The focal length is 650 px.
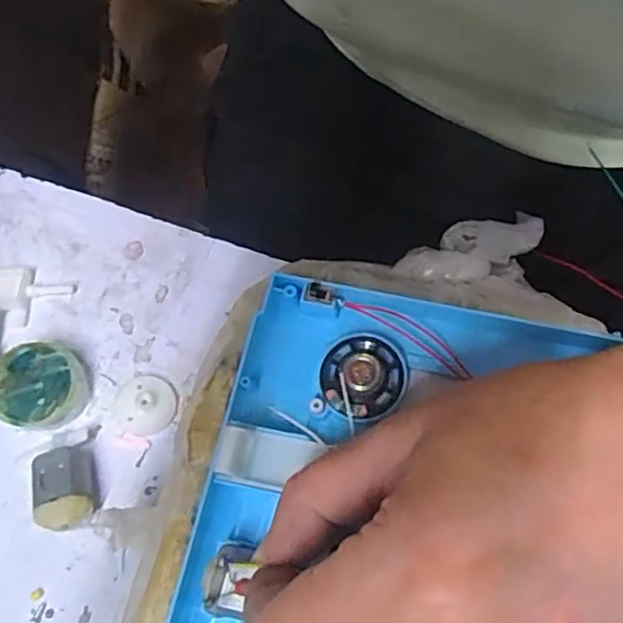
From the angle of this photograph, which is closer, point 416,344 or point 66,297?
point 416,344

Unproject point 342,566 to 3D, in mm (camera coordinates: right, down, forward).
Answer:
(7, 54, 138)

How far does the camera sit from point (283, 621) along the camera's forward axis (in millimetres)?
141

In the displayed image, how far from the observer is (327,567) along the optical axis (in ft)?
0.462

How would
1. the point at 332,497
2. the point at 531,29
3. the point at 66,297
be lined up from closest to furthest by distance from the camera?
the point at 332,497 < the point at 531,29 < the point at 66,297

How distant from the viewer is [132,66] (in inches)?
24.70

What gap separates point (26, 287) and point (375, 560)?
210 mm

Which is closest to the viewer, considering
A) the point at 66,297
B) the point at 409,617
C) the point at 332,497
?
the point at 409,617

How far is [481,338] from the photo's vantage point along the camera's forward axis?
228 millimetres

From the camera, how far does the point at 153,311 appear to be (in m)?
0.282

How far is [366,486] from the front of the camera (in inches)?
6.74

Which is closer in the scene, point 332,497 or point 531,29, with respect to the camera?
point 332,497

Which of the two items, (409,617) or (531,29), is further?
(531,29)

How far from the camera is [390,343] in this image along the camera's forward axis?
228 mm

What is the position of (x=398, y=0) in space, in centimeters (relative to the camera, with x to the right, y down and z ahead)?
(3.2, -10.8, 22.4)

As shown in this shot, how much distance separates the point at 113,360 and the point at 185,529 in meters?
0.091

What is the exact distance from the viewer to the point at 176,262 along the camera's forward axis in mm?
288

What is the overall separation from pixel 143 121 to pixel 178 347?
489 millimetres

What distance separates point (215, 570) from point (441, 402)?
0.087 m

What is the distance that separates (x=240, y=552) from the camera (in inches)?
7.88

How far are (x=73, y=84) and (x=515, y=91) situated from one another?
503mm

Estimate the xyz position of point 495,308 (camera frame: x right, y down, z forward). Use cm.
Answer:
(6.9, -0.1, 23.3)

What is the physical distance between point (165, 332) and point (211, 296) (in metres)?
0.024
